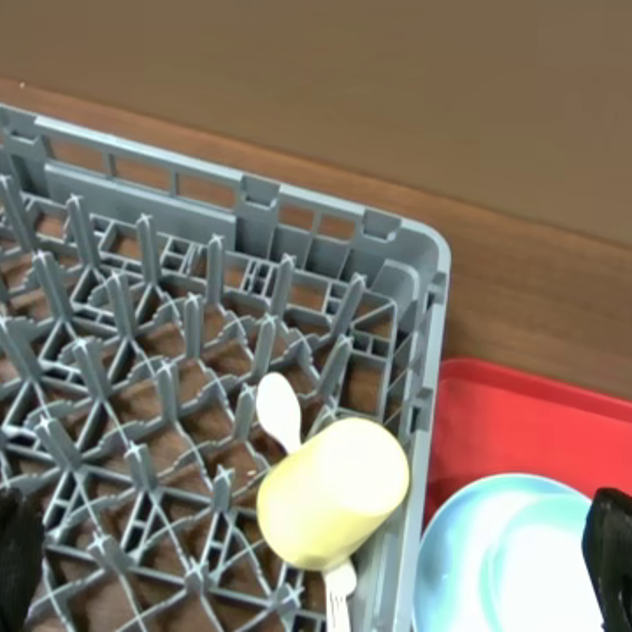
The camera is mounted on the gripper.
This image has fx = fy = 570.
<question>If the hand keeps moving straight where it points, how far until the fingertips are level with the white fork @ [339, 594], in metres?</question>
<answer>0.175 m more.</answer>
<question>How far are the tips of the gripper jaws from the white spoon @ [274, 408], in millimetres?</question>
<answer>About 314 mm from the white spoon @ [274, 408].</answer>
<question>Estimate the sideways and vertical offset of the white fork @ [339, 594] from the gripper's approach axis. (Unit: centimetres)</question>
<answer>To line the gripper up with the white fork @ [339, 594] in its own frame, it should move 1.6 cm to the right and 24.2 cm down.</answer>
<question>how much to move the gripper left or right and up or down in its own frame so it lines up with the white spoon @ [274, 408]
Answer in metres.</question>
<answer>The in-plane displacement from the gripper axis to the white spoon @ [274, 408] amounts to 0.028 m to the left and 0.164 m down.</answer>
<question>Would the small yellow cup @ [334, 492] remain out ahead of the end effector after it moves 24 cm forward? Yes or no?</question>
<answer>no</answer>
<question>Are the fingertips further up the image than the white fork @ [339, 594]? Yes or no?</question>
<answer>Yes.</answer>
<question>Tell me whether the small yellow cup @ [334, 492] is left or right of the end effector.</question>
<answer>Right, that's it.</answer>
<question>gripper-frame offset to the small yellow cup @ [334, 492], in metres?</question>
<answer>It's 0.011 m to the right, 0.145 m down and 0.161 m forward in the gripper's frame.</answer>
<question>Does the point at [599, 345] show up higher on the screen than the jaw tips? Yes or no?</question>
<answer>Yes.</answer>
